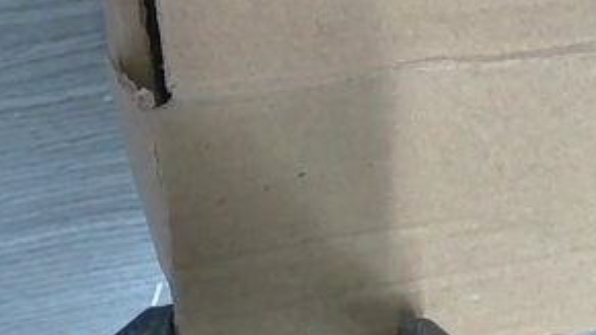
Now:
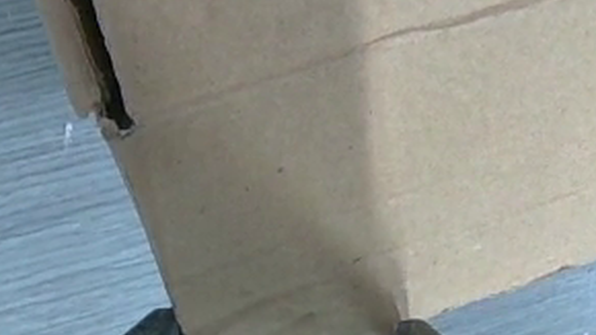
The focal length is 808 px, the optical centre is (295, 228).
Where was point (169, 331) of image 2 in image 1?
on the gripper
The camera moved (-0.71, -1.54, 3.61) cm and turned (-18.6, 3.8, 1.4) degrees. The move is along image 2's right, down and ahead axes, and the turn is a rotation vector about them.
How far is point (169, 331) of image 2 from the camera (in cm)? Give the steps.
Same point in image 1: it moves with the camera, so can't triangulate
Depth by eye: about 13.3 cm
